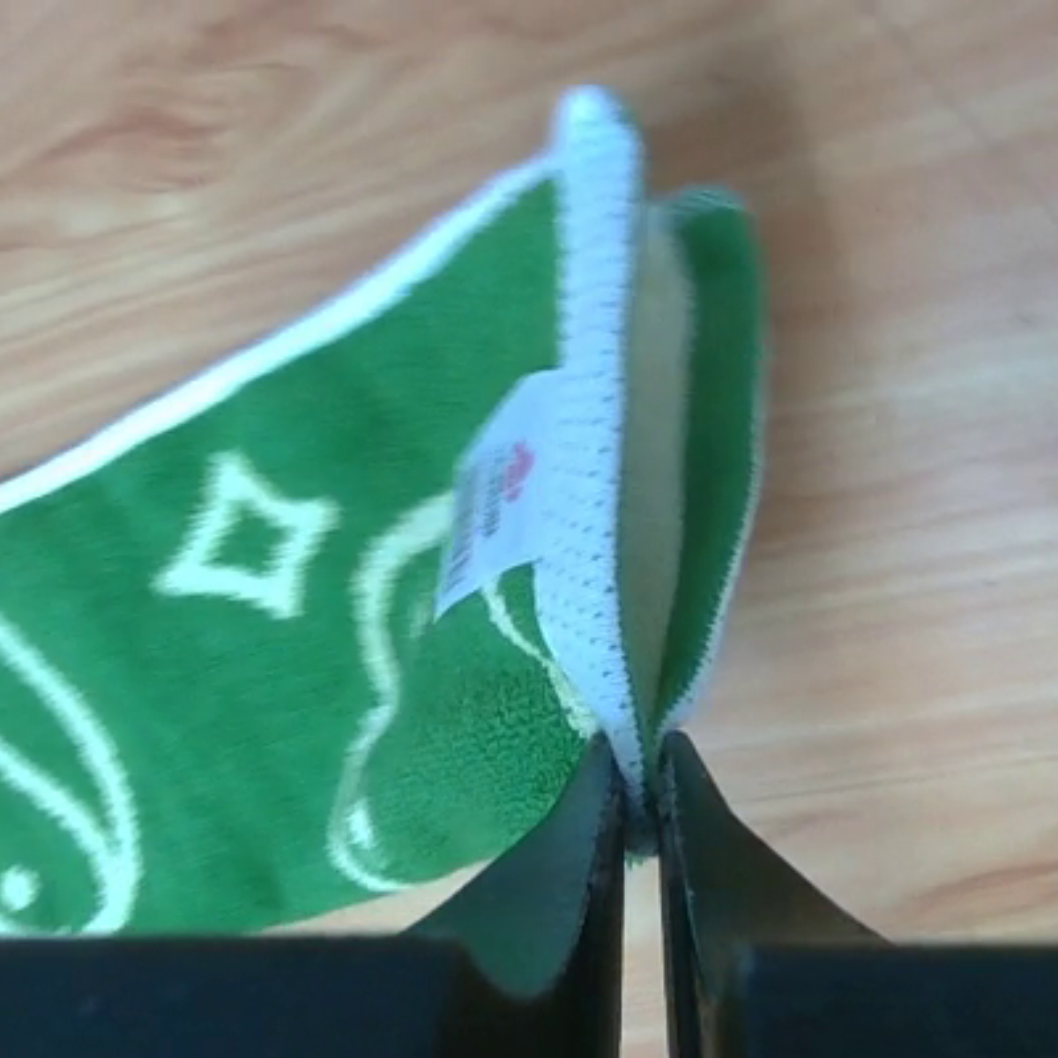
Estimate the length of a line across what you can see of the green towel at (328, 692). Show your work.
Real size ~ 12.0 cm
Edge pixels: (147, 406), (443, 873)
Size in pixels = sqrt((443 - 147)**2 + (873 - 406)**2) = 553 px
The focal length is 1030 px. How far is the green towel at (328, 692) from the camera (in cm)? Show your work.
Distance from the camera = focal length * real size / size in pixels = 1030 * 12.0 / 553 = 22.4 cm
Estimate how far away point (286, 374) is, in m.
0.212
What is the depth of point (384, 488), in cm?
21.7
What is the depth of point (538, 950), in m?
0.077
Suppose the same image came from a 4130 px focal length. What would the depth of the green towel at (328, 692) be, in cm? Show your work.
Distance from the camera = focal length * real size / size in pixels = 4130 * 12.0 / 553 = 89.6 cm
